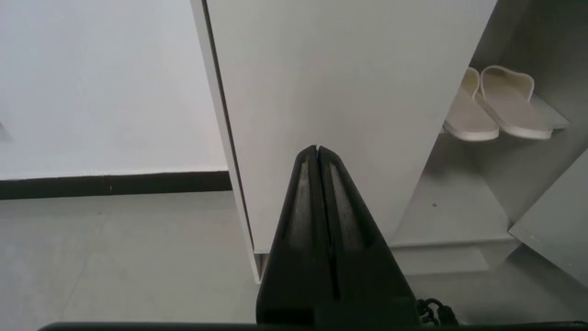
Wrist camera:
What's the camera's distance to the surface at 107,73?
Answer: 63.1 centimetres
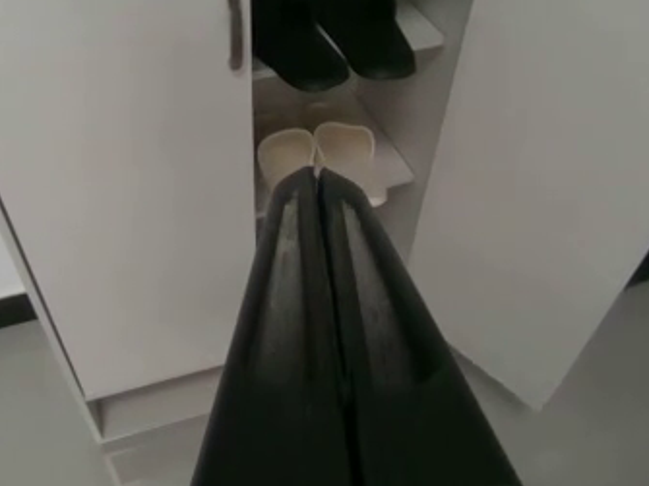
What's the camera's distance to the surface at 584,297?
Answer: 85.9 centimetres
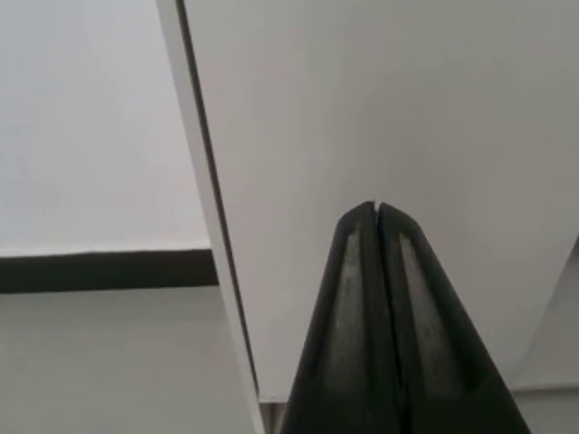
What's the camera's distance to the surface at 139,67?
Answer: 66.4 centimetres
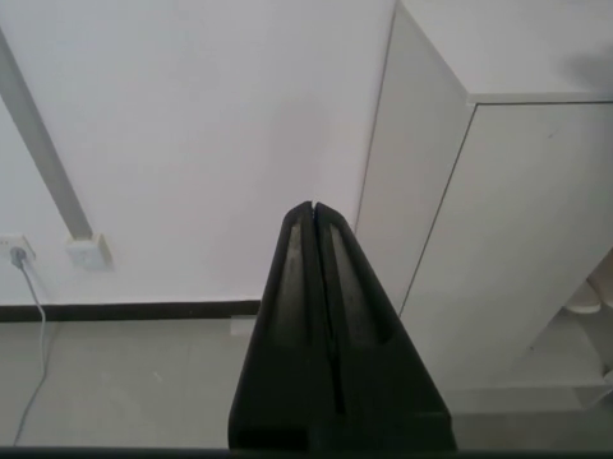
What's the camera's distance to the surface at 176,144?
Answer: 78.0 centimetres
